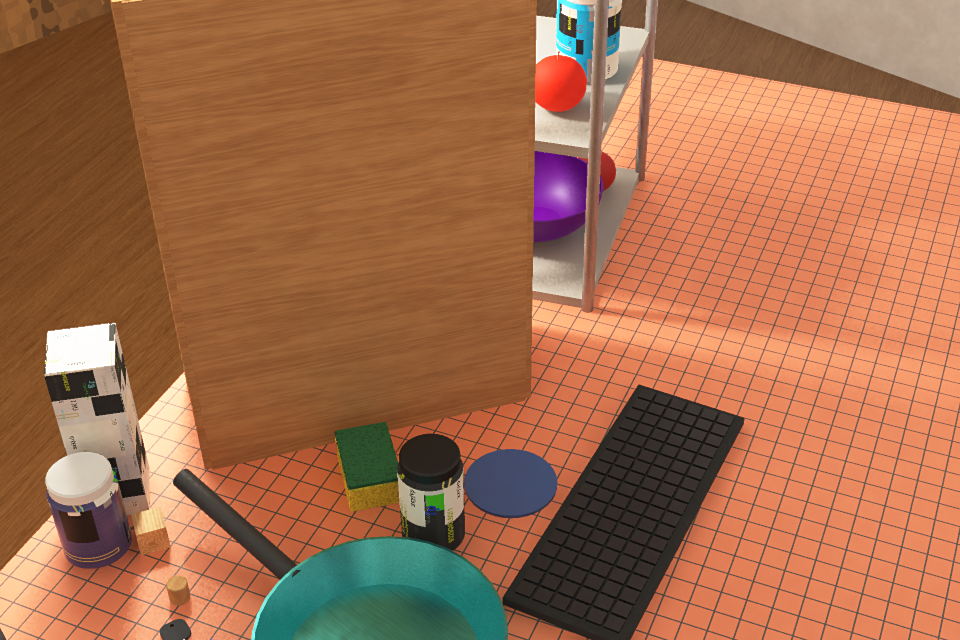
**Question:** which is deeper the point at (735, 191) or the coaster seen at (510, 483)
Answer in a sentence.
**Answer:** Between the coaster seen at (510, 483) and the point at (735, 191), the one that lies farther from the camera is the point at (735, 191).

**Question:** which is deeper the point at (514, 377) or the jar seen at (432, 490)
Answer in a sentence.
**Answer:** Between the jar seen at (432, 490) and the point at (514, 377), the one that lies farther from the camera is the point at (514, 377).

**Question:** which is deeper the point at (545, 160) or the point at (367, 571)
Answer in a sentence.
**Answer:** Between the point at (367, 571) and the point at (545, 160), the one that lies farther from the camera is the point at (545, 160).

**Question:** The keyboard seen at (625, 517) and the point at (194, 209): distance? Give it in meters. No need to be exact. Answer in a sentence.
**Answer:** A straight line from the keyboard seen at (625, 517) to the point at (194, 209) would be 0.5 m long.

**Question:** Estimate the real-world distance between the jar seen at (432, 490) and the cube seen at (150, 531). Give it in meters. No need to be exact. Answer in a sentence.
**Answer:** The vector from the jar seen at (432, 490) to the cube seen at (150, 531) has a length of 0.3 m.

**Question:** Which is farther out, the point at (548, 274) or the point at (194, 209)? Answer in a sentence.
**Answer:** Out of the point at (548, 274) and the point at (194, 209), the one further from the camera is the point at (548, 274).

